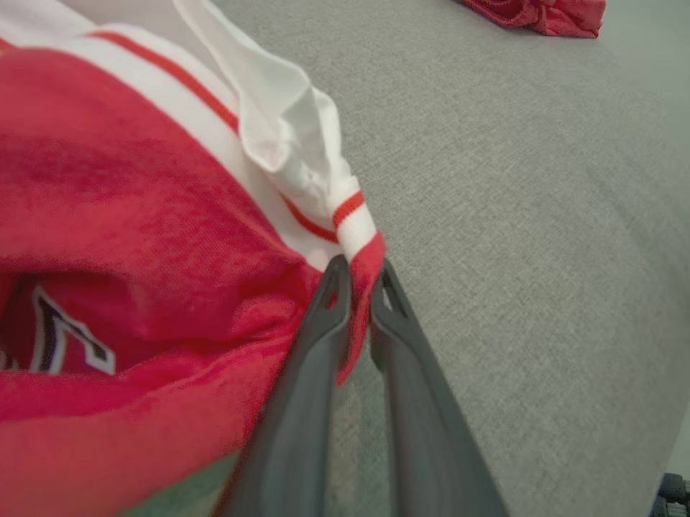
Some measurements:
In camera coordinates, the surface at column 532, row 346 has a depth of 134mm.
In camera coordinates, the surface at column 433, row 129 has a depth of 183mm.
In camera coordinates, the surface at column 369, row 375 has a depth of 111mm.
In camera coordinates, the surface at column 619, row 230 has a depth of 185mm.
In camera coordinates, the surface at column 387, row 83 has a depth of 198mm.
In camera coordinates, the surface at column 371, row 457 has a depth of 101mm.
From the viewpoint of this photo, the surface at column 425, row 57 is 227mm away.
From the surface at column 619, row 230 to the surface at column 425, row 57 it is 158mm.
